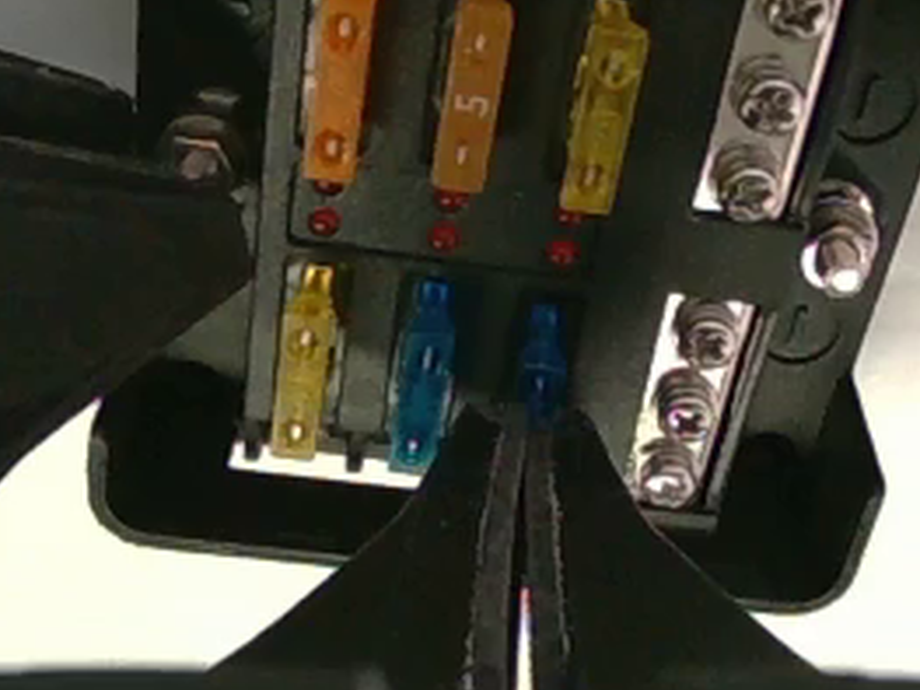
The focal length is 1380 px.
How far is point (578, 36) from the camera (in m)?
0.135
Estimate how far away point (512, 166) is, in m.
0.142
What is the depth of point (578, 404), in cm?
15.6
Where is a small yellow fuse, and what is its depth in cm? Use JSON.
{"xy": [613, 61], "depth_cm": 13.0}
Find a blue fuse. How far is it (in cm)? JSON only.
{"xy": [425, 348], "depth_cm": 14.9}
